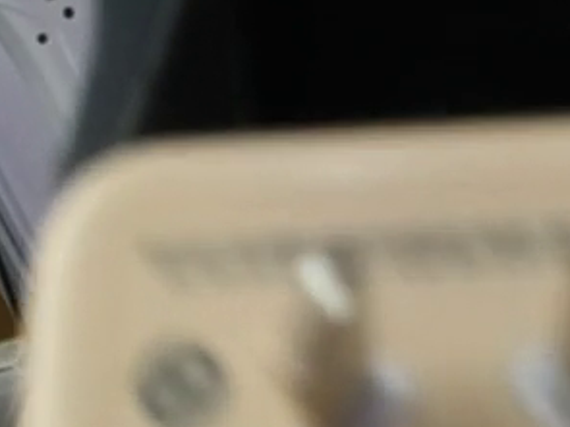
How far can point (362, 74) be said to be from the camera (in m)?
0.147

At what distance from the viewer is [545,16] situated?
0.135 meters

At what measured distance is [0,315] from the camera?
64.27 inches

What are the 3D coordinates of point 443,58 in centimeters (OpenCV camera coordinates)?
(2.3, -2.3, 14.3)

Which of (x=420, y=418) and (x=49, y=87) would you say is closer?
(x=420, y=418)

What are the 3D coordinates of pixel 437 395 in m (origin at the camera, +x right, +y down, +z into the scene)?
(0.008, 0.010, 0.053)

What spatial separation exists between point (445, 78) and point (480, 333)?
9.6 cm

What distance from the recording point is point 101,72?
9.6 cm

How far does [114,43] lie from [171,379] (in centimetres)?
5.1

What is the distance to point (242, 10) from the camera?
0.431 ft

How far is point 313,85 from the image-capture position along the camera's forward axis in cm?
14.8

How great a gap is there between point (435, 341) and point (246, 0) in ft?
0.293

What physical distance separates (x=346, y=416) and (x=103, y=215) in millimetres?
20

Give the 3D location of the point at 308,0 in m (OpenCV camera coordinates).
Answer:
(0.003, -0.031, 0.141)

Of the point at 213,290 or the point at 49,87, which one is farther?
the point at 49,87

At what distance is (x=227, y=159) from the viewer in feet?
0.207

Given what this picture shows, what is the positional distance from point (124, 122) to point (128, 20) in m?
0.015

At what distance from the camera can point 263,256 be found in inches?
2.31

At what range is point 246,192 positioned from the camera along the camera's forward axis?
61mm

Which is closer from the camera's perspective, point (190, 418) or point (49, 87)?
point (190, 418)

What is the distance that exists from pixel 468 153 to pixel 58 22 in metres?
0.443
